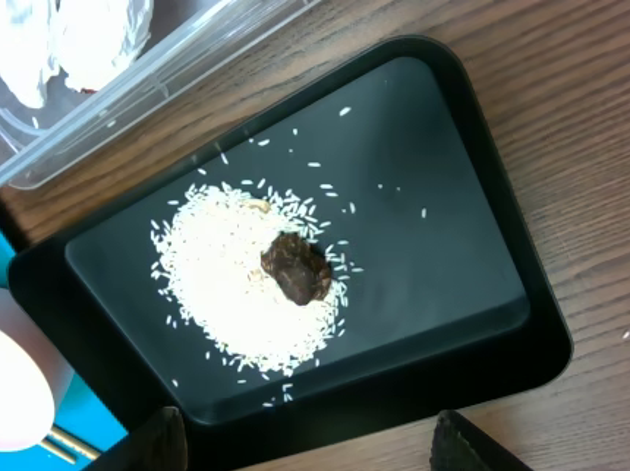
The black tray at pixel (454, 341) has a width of 7.5 inches.
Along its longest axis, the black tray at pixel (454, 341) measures 10.8 inches.
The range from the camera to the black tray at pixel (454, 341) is 11.3 inches.
